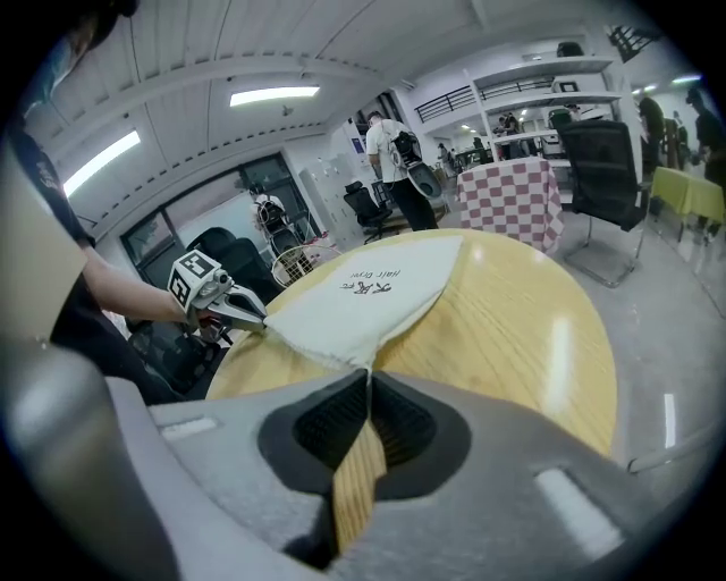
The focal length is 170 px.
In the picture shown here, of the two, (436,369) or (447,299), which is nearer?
(436,369)

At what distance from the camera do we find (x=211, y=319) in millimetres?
242

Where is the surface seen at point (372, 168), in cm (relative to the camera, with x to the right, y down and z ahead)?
(13.4, -328.2, 423.7)

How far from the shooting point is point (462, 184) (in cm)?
103.3

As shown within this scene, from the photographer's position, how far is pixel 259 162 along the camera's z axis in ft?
9.202

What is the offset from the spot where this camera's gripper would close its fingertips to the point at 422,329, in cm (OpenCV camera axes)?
(6.4, -0.8, 6.6)

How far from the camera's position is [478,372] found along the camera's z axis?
0.113 meters

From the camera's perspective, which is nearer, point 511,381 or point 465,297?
point 511,381

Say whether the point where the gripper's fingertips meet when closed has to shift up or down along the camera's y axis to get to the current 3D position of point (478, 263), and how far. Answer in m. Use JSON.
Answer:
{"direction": "up", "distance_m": 0.085}

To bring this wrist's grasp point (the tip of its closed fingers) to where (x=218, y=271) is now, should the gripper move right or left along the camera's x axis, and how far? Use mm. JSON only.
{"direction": "left", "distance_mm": 269}

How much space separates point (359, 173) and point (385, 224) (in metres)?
1.994

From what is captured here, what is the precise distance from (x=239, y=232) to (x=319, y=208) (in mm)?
1694

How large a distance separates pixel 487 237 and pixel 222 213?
13.086 ft

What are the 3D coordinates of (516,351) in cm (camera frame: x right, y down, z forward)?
(12.1, 5.3, 11.0)

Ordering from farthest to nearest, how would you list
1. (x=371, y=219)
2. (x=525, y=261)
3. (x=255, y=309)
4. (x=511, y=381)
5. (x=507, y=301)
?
(x=371, y=219) > (x=255, y=309) > (x=525, y=261) > (x=507, y=301) > (x=511, y=381)

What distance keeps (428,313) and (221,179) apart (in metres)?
4.233

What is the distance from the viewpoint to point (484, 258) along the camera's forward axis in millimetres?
222

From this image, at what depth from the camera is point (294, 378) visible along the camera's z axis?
18.5 cm

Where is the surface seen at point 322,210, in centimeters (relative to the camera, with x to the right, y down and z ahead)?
(-94.9, -160.3, 339.1)

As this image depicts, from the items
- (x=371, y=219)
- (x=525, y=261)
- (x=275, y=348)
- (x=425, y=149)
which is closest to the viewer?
(x=525, y=261)

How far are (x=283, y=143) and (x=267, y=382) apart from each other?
437.4 centimetres

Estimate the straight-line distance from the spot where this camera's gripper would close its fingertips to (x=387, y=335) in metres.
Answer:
0.074

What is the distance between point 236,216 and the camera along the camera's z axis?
2747 mm

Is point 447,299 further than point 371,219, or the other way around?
point 371,219

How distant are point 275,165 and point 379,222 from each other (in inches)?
106.92

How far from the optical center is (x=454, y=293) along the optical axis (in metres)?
0.195

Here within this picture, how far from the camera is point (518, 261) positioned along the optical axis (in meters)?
0.185
